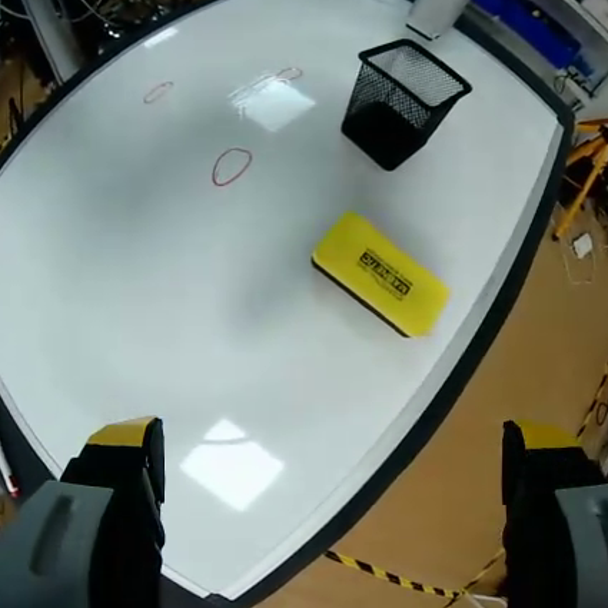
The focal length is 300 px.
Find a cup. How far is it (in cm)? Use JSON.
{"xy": [401, 100], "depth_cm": 19.1}
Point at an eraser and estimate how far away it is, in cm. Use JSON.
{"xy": [379, 273], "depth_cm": 22.8}
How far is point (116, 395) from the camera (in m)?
0.197
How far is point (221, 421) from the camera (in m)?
0.212
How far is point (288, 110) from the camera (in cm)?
26.9
